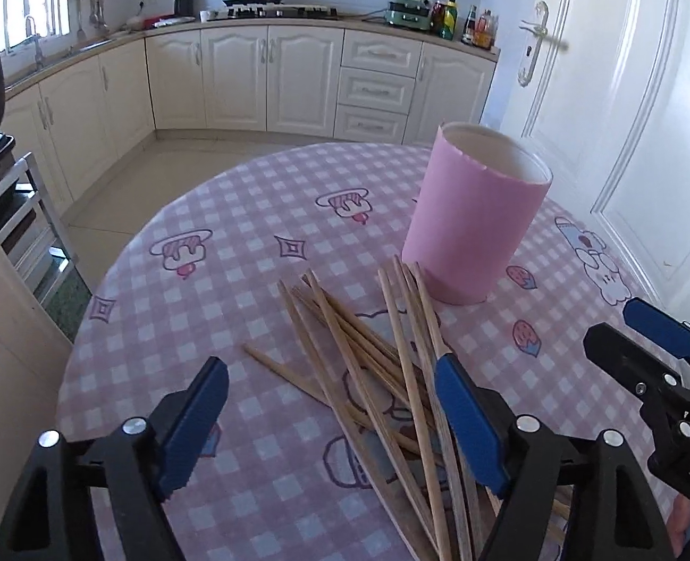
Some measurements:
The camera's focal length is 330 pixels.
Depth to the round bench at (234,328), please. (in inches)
7.7 inches or so.
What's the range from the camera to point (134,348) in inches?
Estimated at 6.8 inches.
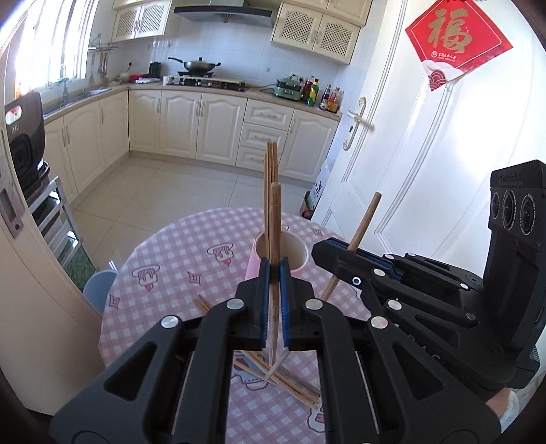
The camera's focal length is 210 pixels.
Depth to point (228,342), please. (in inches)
2.4 inches or so.
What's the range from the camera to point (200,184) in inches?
Estimated at 67.2 inches.
